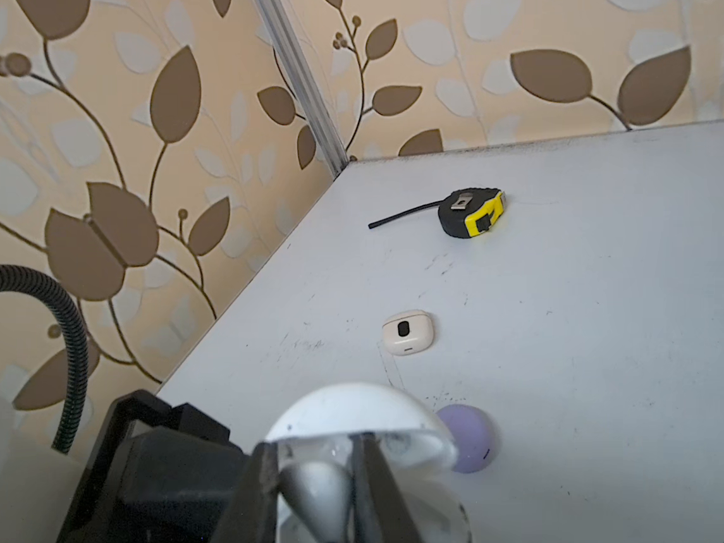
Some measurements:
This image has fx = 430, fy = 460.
Prompt: distance camera the spot at (420, 315)
A: 477 millimeters
B: 183 millimeters
C: 295 millimeters
Response: A

Prompt: Pick the nearer of the spot at (484, 94) and the spot at (320, 410).
A: the spot at (484, 94)
B: the spot at (320, 410)
Response: B

Prompt: The spot at (288, 122) and the spot at (320, 410): distance?
A: 444 millimeters
B: 789 millimeters
Response: B

Prompt: Work out how far the spot at (137, 52) is from the spot at (484, 94).
A: 535 millimeters
B: 1496 millimeters
C: 895 millimeters
D: 2502 millimeters
Response: A

Prompt: delta depth the spot at (288, 122) vs the spot at (393, 524)?
A: 289 millimeters
B: 462 millimeters
C: 180 millimeters
D: 740 millimeters
Response: D

